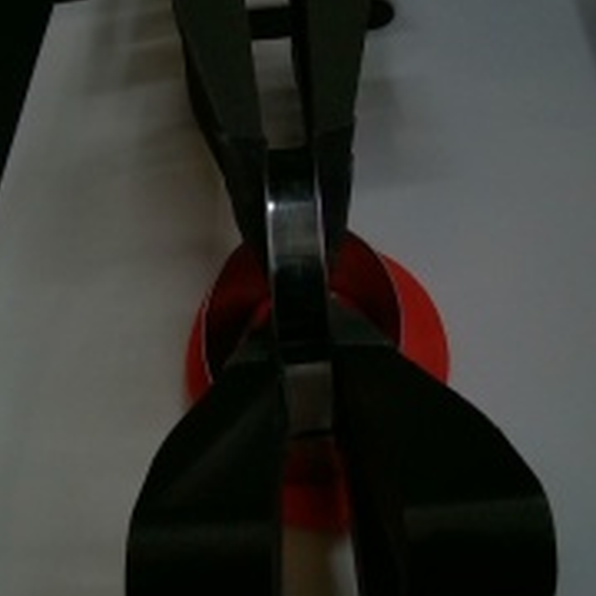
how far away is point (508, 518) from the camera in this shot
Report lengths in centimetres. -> roughly 7.3 cm
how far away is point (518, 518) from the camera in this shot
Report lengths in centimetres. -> roughly 7.3 cm
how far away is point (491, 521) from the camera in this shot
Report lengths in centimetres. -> roughly 7.2 cm
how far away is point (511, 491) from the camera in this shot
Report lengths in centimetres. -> roughly 7.6 cm
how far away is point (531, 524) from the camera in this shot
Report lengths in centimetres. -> roughly 7.2 cm
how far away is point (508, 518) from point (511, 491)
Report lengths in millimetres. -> roughly 4 mm
